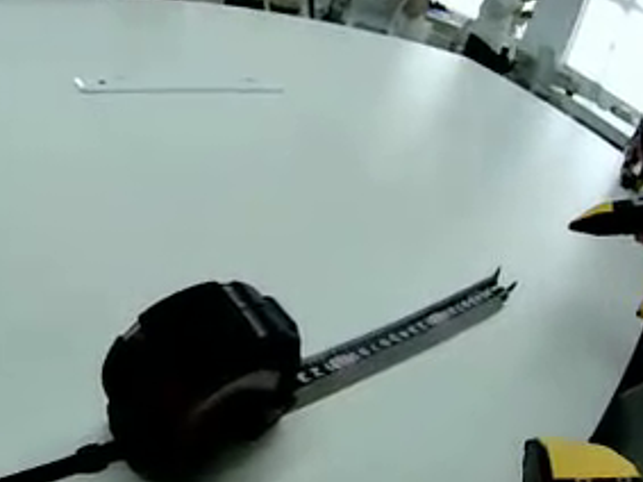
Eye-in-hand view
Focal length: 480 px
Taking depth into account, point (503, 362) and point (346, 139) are 36 cm apart.
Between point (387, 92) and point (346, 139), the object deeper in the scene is point (387, 92).
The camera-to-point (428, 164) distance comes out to 64 cm.
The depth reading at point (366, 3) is 369 cm.
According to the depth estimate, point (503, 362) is 35 cm from the camera.
